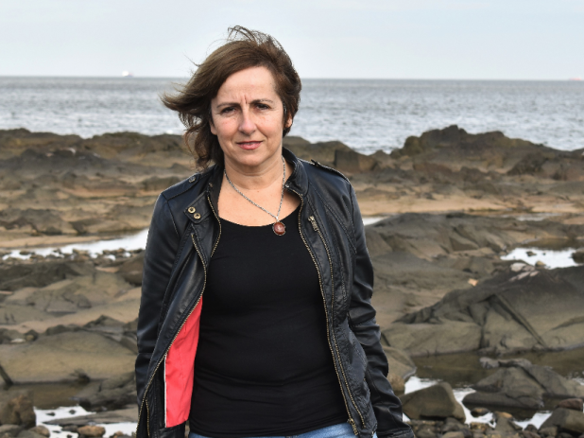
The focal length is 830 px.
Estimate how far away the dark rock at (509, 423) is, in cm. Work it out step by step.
Edges: (494, 427), (522, 427)
Real size: about 19.8 cm
Size in pixels = 522 - 494 = 28 px
Distance = focal length * real size / size in pixels = 830 * 19.8 / 28 = 586.9 cm
